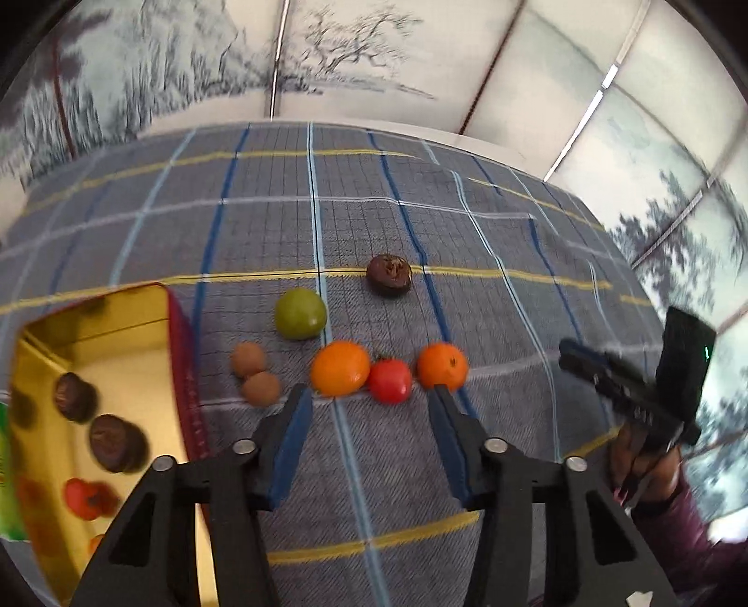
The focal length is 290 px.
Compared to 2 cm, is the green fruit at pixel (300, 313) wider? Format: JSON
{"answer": true}
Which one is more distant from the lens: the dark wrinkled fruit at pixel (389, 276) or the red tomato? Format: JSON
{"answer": "dark wrinkled fruit"}
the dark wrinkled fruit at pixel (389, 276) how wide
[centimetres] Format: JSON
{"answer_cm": 3.9}
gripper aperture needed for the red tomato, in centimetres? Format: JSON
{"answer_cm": 3.1}
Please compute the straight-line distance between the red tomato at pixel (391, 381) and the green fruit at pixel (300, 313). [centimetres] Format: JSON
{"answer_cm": 7.5}
